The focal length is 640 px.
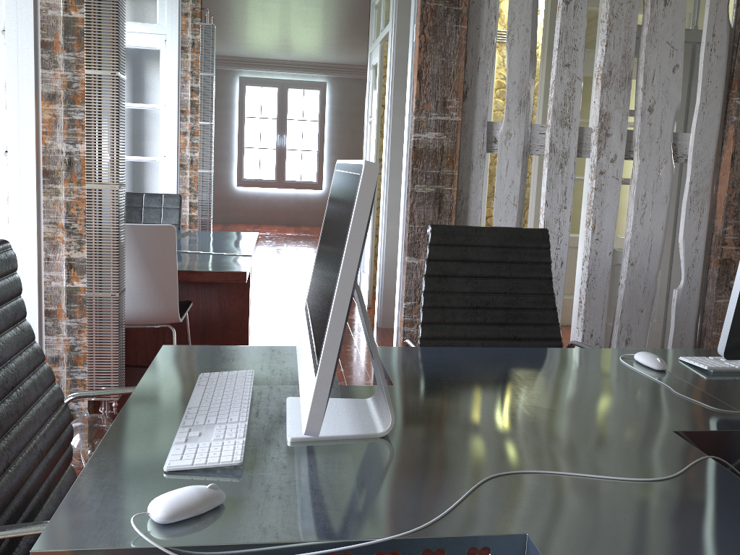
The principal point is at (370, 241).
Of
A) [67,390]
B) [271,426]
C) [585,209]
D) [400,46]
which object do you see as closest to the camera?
[271,426]

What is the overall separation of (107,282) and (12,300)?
1.06 m

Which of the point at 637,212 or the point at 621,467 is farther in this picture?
the point at 637,212

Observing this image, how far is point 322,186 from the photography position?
12.0 m

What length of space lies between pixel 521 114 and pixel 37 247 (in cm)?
186

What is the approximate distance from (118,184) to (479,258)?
1347 mm

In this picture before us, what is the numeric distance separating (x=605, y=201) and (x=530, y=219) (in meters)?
2.49

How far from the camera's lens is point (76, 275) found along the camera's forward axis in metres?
2.34

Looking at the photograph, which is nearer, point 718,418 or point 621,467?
point 621,467

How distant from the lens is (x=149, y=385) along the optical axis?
4.37 ft

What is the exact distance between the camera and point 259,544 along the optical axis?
803 mm

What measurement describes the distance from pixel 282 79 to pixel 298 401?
11.0 meters

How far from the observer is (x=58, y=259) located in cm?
232

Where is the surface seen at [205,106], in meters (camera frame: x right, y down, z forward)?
(-1.36, -1.12, 5.29)

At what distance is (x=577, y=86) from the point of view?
8.05 feet

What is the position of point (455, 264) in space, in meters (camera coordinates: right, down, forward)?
(0.28, 0.07, 2.12)

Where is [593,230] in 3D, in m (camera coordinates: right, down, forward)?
(0.89, -0.04, 2.54)

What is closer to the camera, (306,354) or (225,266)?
(306,354)

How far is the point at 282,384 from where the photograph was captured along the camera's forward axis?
137cm

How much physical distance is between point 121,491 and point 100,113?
1678mm

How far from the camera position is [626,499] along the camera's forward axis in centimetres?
95

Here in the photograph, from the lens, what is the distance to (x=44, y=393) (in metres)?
1.33

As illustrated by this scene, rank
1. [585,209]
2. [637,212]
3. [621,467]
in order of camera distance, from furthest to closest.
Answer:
1. [585,209]
2. [637,212]
3. [621,467]
